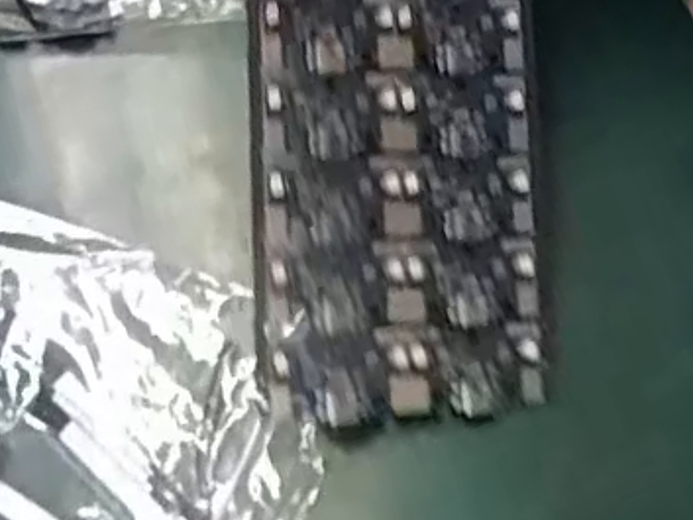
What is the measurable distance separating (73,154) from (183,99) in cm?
3.8

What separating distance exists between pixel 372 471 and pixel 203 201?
0.09 meters

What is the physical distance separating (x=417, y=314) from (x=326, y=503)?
5.3cm

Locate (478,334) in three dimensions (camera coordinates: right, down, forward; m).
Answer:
(0.035, 0.019, 0.302)

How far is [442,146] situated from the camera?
0.30 metres

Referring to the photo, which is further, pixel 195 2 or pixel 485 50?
pixel 195 2

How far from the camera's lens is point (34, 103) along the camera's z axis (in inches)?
13.76

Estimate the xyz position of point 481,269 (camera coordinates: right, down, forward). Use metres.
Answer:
(0.036, 0.002, 0.303)

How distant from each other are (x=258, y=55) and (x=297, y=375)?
83 mm

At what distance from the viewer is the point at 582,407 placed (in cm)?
30.2

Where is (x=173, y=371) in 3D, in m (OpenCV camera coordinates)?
(-0.045, 0.029, 0.305)

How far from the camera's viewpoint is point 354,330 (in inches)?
11.61

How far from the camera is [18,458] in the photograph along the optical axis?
1.008 feet

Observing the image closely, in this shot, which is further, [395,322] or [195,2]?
[195,2]

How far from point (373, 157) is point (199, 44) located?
98 mm

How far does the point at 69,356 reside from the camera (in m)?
0.32

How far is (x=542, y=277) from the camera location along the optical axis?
31.0 cm

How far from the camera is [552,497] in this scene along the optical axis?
0.30 metres

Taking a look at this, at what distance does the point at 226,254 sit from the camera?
326 mm

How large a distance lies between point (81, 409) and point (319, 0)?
0.12 m
